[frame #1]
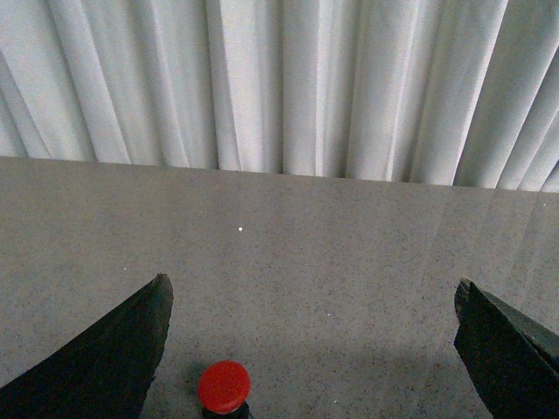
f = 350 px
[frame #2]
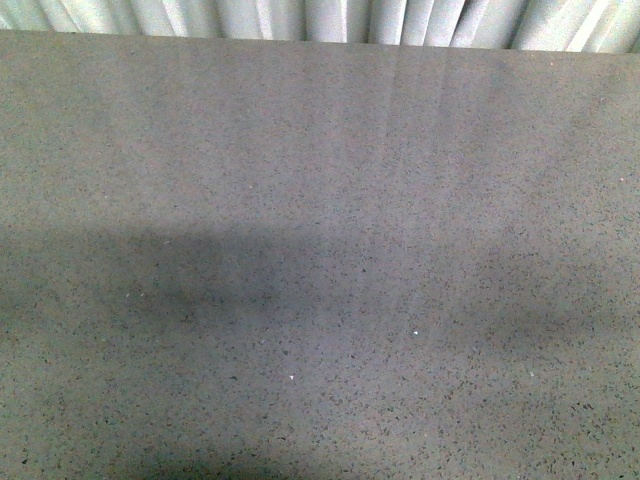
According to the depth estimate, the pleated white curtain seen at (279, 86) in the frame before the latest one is 63 centimeters from the camera.
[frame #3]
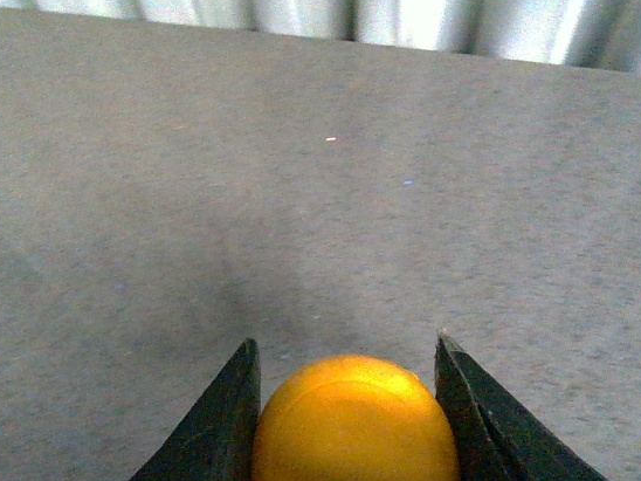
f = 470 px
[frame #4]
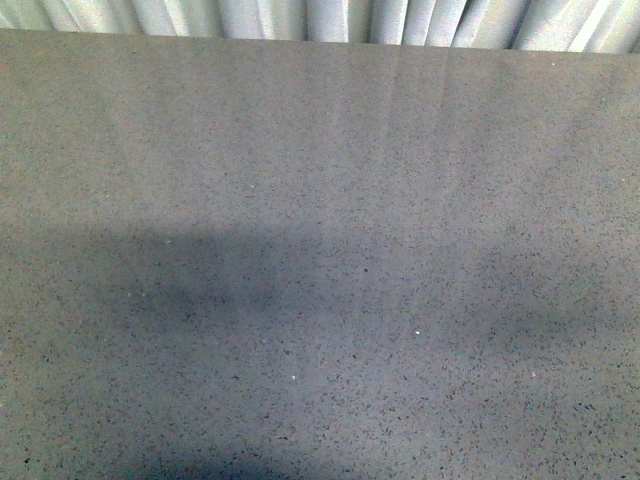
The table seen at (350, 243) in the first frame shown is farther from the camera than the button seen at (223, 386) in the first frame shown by 27 centimeters.
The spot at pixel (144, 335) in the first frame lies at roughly 8 centimeters from the camera.
